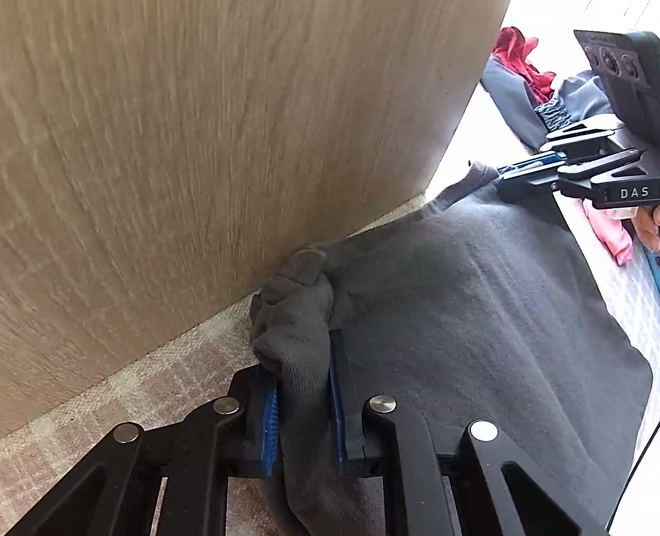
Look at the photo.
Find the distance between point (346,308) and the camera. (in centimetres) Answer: 14.0 cm
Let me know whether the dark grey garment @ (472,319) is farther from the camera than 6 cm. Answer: yes
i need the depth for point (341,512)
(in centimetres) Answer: 9.9 cm
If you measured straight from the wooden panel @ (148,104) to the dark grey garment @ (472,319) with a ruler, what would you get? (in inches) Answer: 5.8 in
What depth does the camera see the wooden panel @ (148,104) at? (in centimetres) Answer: 5.2 cm
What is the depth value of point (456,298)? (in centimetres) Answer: 14.7 cm
